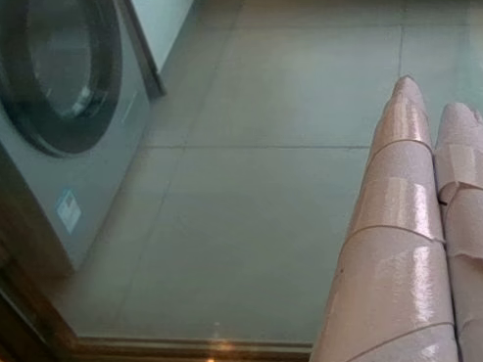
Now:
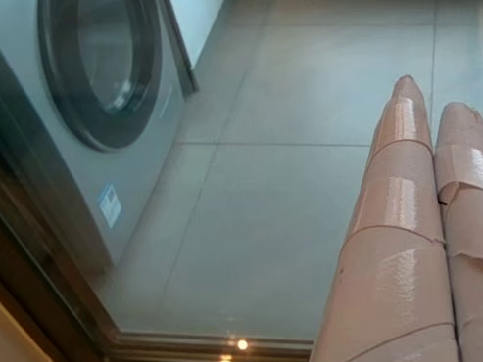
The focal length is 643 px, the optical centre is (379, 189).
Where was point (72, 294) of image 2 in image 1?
[28, 301]
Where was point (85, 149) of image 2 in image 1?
[40, 155]
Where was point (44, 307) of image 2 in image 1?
out of view
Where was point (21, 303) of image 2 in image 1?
out of view
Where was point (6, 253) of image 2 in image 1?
out of view
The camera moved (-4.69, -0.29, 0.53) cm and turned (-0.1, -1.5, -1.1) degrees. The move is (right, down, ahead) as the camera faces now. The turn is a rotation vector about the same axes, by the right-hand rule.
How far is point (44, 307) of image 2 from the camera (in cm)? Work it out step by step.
Match in image 1: out of view, so can't triangulate
Depth ≈ 109.5 cm
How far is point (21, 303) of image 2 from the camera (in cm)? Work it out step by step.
Match in image 1: out of view, so can't triangulate
Depth ≈ 109.0 cm
